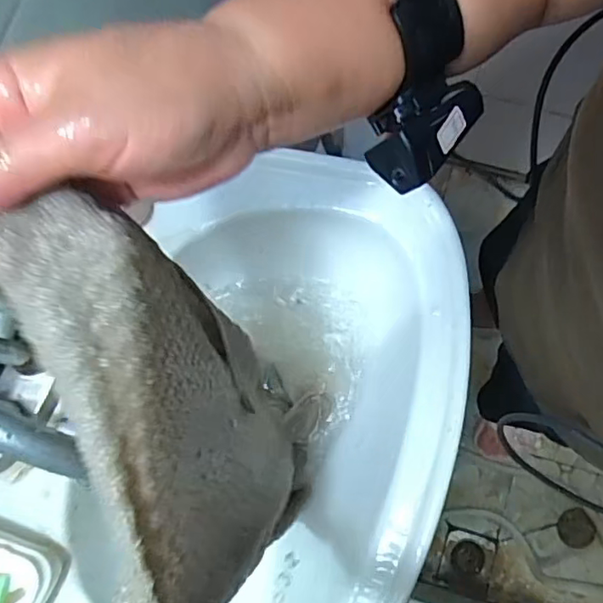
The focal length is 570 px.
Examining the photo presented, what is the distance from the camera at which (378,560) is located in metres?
0.46

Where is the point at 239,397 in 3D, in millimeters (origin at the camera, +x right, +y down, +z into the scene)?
(-41, 69, 418)

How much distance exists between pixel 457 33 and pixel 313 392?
1.235 ft

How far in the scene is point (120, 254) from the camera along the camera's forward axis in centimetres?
22.0

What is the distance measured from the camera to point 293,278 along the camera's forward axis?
0.58 m

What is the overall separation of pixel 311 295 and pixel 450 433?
0.660ft

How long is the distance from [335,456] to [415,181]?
33.4 centimetres

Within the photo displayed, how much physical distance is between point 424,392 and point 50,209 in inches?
14.19

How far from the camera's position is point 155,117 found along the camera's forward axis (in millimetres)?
199

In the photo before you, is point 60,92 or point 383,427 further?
point 383,427

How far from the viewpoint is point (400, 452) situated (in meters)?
0.49

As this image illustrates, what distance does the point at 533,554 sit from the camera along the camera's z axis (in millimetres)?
1133

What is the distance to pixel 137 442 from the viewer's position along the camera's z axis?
0.23 meters

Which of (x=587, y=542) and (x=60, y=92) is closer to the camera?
(x=60, y=92)

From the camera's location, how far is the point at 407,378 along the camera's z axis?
51.5 cm

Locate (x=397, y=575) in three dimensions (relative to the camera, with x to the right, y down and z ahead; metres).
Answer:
(0.078, 0.218, 0.447)

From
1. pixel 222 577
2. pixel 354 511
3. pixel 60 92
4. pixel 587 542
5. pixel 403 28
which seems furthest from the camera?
pixel 587 542

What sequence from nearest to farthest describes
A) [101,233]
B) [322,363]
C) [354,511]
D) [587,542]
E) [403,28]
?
1. [101,233]
2. [403,28]
3. [354,511]
4. [322,363]
5. [587,542]

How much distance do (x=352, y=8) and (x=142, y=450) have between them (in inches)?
7.75

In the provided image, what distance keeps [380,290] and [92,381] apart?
1.186 feet

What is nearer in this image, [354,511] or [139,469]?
[139,469]

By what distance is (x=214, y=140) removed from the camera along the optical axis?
219 mm

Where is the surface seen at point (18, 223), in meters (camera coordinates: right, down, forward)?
(-0.094, -0.026, 0.211)
